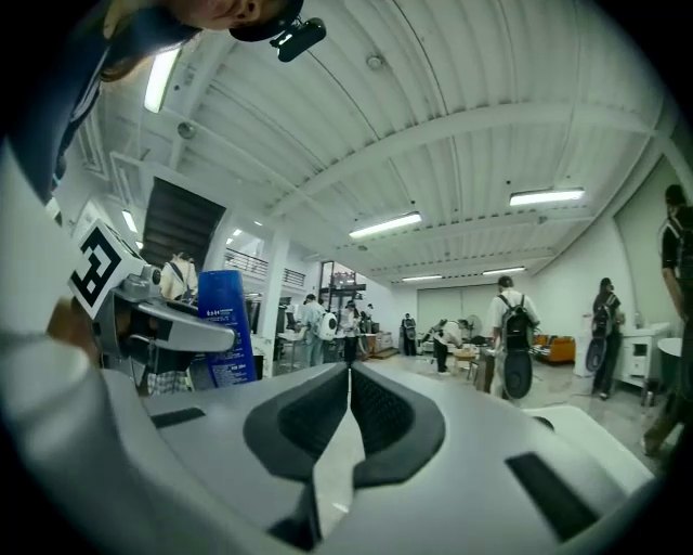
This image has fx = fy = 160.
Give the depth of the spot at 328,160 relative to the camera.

Approximately 174.0cm

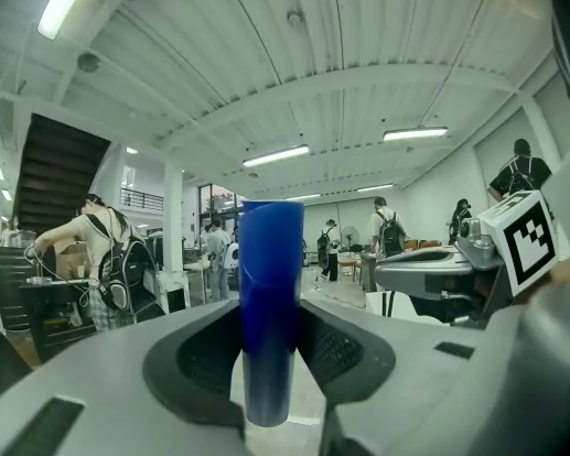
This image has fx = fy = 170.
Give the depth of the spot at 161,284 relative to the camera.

Approximately 163.7cm

